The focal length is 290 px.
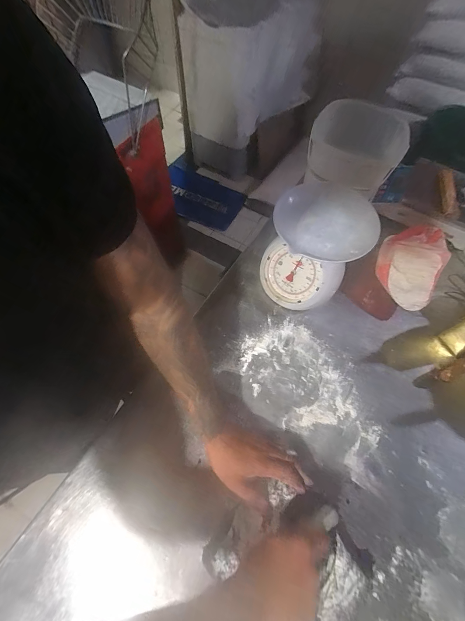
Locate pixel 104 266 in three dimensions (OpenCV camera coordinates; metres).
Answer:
(-0.139, -0.048, 0.312)

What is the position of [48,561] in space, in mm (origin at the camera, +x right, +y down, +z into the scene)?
(-287, 390, 448)

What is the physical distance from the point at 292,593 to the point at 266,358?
14.33 inches

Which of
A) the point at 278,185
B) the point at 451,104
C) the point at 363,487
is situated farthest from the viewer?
the point at 278,185

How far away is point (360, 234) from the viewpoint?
523 millimetres

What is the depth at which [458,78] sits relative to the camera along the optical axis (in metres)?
1.231

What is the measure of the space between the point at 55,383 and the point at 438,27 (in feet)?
5.932

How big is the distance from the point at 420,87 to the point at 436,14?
23.6cm

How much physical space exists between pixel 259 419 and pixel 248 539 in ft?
0.613

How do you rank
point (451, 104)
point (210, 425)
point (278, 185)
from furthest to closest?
point (278, 185) → point (451, 104) → point (210, 425)

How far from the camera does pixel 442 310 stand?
676mm

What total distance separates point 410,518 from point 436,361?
11.82 inches

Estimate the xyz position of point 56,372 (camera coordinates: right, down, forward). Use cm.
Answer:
(-36.0, 12.7, 58.4)

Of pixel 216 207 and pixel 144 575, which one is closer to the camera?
pixel 144 575

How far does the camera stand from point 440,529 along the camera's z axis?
48.6 cm

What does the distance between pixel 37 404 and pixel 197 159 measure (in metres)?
2.031

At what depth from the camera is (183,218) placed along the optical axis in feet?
5.751

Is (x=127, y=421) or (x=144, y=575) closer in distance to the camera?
(x=144, y=575)

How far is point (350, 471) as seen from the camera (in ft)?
1.710

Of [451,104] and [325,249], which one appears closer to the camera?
[325,249]

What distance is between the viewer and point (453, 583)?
0.456m

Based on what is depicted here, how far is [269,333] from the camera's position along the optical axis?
633 millimetres

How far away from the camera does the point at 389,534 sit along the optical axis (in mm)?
482
